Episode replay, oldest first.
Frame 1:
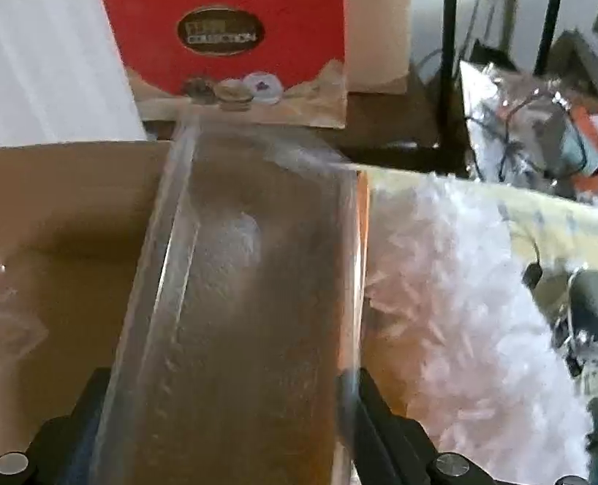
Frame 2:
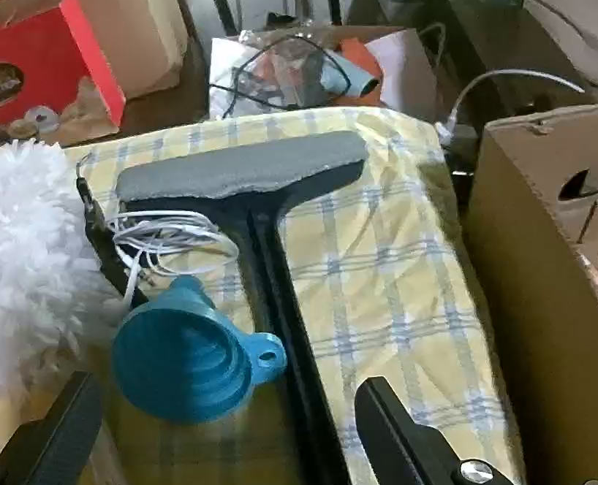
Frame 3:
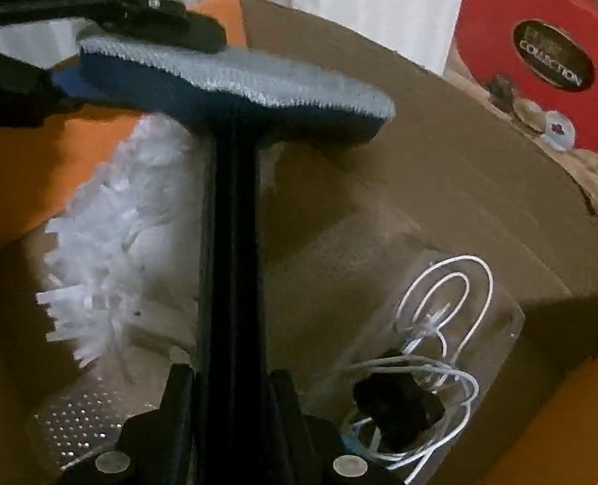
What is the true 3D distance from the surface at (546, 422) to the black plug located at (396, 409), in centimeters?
8.2
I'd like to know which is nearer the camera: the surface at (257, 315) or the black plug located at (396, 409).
surface at (257, 315)
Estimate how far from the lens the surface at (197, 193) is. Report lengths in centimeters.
18.6
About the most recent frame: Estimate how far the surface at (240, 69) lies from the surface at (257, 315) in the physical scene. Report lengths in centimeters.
10.1
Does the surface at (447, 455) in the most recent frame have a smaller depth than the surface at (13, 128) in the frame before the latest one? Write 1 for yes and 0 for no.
1
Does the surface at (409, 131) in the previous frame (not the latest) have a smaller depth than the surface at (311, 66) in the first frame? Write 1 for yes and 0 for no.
1
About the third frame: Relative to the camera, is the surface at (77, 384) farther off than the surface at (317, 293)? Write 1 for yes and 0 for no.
0
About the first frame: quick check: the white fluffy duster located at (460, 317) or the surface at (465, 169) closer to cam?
white fluffy duster located at (460, 317)
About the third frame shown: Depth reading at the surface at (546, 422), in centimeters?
17.7
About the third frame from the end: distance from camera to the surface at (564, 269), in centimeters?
26.5
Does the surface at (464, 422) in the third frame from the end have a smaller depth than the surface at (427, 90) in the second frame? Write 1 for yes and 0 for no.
1
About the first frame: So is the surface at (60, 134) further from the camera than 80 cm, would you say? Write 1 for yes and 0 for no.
0
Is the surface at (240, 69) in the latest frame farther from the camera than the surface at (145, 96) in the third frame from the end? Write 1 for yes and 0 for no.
0
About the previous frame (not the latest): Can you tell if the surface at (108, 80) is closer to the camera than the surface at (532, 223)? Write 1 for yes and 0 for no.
0
